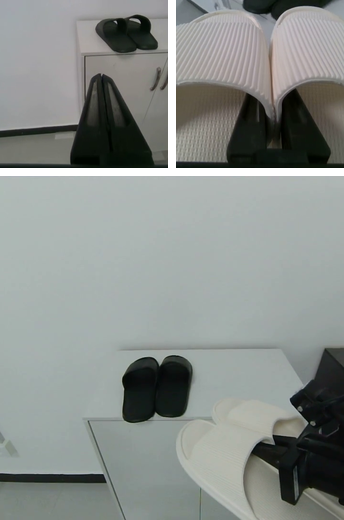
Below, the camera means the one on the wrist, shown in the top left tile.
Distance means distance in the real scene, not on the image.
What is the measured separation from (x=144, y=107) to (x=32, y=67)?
1.431 feet

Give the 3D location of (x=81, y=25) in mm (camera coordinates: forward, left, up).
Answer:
(462, 9, 176)

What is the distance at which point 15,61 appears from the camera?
0.58m

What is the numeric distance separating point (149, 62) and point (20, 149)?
0.76 m

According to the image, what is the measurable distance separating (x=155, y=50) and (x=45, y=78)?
0.44 m

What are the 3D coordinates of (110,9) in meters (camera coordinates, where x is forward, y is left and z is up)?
(0.508, -0.090, 0.250)

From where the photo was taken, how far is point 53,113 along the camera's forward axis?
2.527ft

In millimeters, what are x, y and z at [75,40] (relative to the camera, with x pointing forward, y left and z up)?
(552, 30, 157)

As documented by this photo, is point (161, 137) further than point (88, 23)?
Yes

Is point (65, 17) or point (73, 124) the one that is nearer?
point (65, 17)

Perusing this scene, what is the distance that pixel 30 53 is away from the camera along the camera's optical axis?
0.57 meters

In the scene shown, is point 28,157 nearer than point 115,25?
No

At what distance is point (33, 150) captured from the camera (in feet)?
2.59

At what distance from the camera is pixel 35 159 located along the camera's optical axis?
760 mm

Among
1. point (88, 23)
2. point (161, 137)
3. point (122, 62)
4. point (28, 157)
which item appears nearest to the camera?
point (122, 62)

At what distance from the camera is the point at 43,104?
28.48 inches

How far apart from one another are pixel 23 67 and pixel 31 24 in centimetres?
16.8

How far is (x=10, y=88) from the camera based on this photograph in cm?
64.8

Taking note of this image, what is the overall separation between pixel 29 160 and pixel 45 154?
83 millimetres

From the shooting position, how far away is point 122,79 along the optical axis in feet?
1.25

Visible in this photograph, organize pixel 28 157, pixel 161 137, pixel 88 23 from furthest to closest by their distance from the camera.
pixel 28 157
pixel 161 137
pixel 88 23

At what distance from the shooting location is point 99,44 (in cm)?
35.4

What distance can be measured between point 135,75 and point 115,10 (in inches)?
10.29
